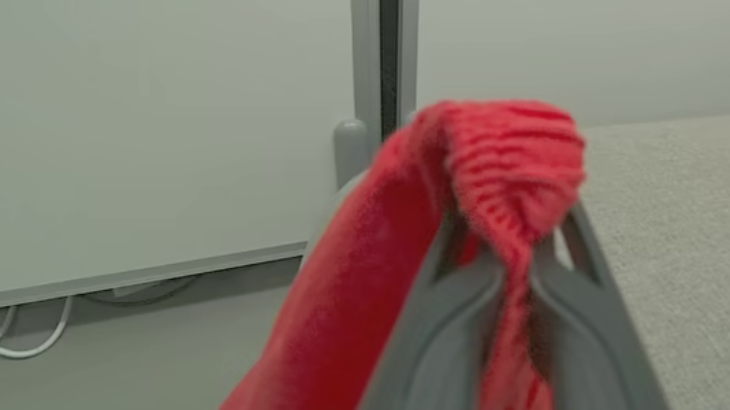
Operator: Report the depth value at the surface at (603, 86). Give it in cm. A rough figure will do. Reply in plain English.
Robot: The surface at (603, 86) is at a depth of 83 cm.
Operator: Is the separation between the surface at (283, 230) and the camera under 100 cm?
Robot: yep
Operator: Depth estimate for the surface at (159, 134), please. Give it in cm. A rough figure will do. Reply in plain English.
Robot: From the viewpoint of this photo, the surface at (159, 134) is 76 cm away.
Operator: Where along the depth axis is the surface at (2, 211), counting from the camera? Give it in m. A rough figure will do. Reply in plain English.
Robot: Measured from the camera, the surface at (2, 211) is 0.78 m away.
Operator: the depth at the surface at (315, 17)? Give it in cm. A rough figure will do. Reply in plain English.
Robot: Looking through the camera, the surface at (315, 17) is about 72 cm away.
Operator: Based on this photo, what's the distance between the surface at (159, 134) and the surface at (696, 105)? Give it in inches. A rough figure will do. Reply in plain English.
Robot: Straight-line distance, the surface at (159, 134) to the surface at (696, 105): 27 in.
